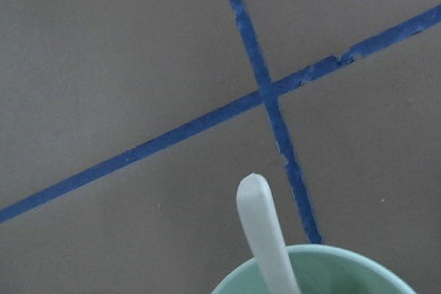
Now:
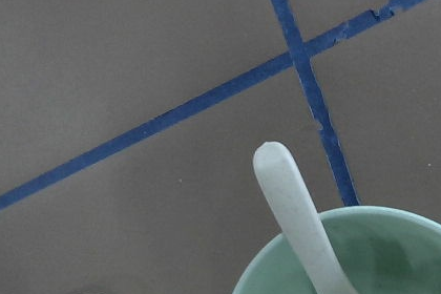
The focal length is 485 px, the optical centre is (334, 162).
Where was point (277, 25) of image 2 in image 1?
[249, 65]
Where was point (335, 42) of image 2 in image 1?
[301, 84]
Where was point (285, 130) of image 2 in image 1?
[254, 163]
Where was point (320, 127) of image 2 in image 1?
[286, 162]
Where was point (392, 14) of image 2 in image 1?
[352, 60]
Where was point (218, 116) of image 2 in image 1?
[194, 147]
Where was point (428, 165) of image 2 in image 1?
[382, 200]
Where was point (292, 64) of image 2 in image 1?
[262, 102]
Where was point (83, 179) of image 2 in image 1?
[70, 200]
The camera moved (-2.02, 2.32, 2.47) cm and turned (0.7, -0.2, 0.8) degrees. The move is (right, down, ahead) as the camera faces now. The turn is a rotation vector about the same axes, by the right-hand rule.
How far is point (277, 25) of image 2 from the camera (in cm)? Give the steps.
In image 1: (249, 65)
Lens distortion: small
Corrected for the turn = (249, 65) rotated by (-0.7, 0.2, -0.8) degrees = (250, 72)
Parallax in y = 72 − 25 = 47 px
Pixels from centre = 72 − 162 = -90 px
Depth = (focal length × move down − pixels from centre × move ahead) ÷ parallax = (485 × 2.32 − (-90) × 2.47) ÷ 47 = (1125.2 − (-222.3)) ÷ 47 = 1347.5 ÷ 47 = 28.7 cm
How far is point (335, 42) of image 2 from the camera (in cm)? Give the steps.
In image 1: (301, 84)
Lens distortion: small
Corrected for the turn = (301, 84) rotated by (-0.7, 0.2, -0.8) degrees = (302, 91)
Parallax in y = 91 − 42 = 49 px
Pixels from centre = 91 − 162 = -71 px
Depth = (focal length × move down − pixels from centre × move ahead) ÷ parallax = (485 × 2.32 − (-71) × 2.47) ÷ 49 = (1125.2 − (-175.37)) ÷ 49 = 1300.57 ÷ 49 = 26.5 cm
